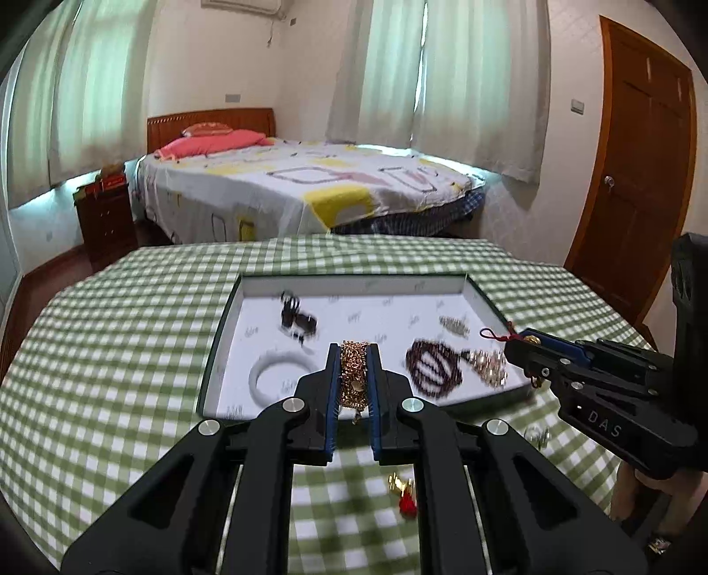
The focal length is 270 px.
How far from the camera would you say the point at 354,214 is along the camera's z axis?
2.207 feet

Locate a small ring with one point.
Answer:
[537,435]

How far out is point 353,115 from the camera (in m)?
1.838

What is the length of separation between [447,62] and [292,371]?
197.4 cm

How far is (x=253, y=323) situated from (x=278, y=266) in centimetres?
14.6

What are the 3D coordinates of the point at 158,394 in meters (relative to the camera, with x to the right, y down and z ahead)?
(-0.197, 0.109, 0.205)

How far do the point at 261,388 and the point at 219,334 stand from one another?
2.74 inches

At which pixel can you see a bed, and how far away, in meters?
(301,186), 0.639 meters

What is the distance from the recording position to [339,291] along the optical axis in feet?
1.222

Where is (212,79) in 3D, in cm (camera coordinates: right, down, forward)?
(-133.4, -192.7, 174.0)

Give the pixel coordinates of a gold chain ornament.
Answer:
(352, 380)

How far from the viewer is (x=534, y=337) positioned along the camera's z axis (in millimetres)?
155

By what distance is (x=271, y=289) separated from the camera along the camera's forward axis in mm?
354

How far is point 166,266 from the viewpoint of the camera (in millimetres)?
401

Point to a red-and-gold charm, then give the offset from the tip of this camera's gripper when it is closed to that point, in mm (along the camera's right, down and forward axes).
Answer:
[405, 492], offset (38, 120, 28)

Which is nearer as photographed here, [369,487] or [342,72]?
[369,487]

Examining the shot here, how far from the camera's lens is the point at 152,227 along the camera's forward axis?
5.905 ft

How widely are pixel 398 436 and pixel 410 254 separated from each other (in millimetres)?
451

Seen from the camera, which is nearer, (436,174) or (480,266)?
(480,266)

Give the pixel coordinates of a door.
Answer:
(637, 176)

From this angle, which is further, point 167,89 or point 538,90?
point 167,89

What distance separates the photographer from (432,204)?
1.038 meters

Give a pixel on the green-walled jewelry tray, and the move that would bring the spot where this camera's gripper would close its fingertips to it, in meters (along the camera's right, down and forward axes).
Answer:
(221, 335), offset (-0.137, 0.017, 0.122)
